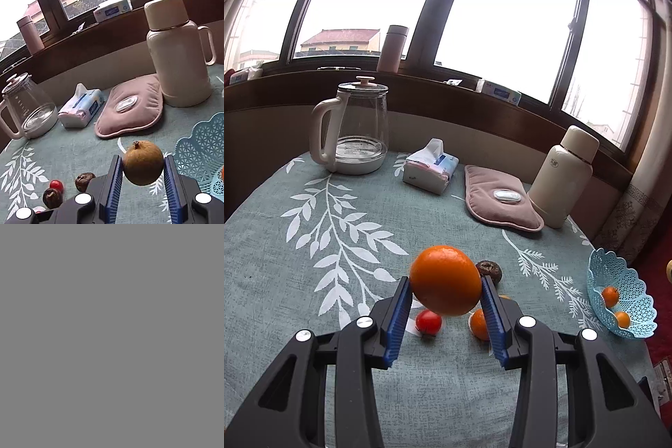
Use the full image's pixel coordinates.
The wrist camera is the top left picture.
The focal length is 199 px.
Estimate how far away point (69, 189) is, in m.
0.353
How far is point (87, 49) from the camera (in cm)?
66.6
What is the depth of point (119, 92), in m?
0.537
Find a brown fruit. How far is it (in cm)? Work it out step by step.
Pixel: (142, 162)
Endpoints: (142, 140), (142, 185)
Apparent size = 185 - 140 = 45 px
Real size ≈ 2.8 cm
Distance = focal length * real size / apparent size = 199 * 2.8 / 45 = 12.4 cm
